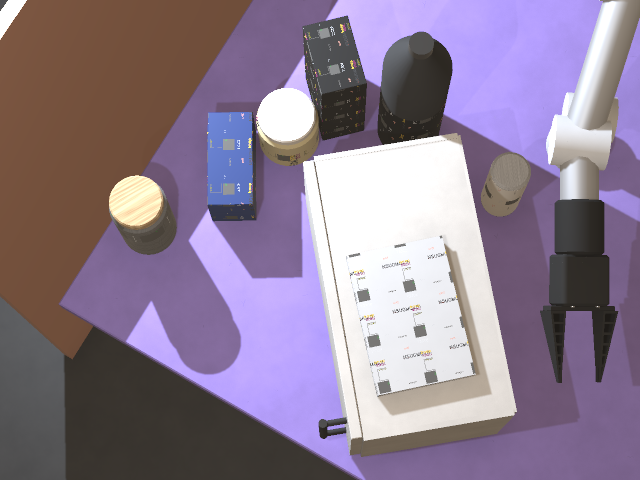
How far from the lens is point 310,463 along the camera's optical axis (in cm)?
272.6

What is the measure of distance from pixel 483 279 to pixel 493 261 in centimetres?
20.9

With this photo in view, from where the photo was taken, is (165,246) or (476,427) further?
(165,246)

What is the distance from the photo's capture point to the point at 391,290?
5.581 feet

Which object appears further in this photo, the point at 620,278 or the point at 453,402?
the point at 620,278

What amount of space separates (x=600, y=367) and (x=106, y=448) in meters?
1.330

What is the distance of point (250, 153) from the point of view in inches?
73.93

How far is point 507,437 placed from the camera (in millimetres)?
1860

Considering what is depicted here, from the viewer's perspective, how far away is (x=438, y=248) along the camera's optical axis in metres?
1.714

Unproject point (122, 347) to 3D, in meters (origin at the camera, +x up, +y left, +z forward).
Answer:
(-0.215, 0.396, 2.788)

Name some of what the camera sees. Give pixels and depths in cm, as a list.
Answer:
- bottle [413,89]: 172.2 cm
- can [505,184]: 180.9 cm

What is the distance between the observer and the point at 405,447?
183.1 centimetres

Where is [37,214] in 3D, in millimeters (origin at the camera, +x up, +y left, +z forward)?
(39, 437, 2156)

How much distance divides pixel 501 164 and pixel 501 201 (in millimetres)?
66

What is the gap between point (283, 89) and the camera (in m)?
1.881

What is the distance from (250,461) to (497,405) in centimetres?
113.3

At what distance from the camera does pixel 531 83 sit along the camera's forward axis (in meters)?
1.986
